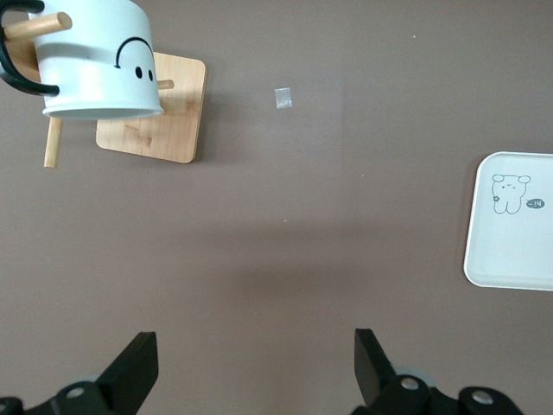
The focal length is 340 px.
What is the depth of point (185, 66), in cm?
51.4
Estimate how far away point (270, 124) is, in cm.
53.0
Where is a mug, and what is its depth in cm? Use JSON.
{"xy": [97, 65], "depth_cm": 24.9}
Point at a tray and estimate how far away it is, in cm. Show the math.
Location: (510, 244)
Endpoints: (508, 152), (508, 287)
Span in pixels = 287 - 152 = 135 px
True span ~ 22.0 cm
Depth = focal length * true span / span in pixels = 340 * 22.0 / 135 = 55.4 cm
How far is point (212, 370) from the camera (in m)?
0.596
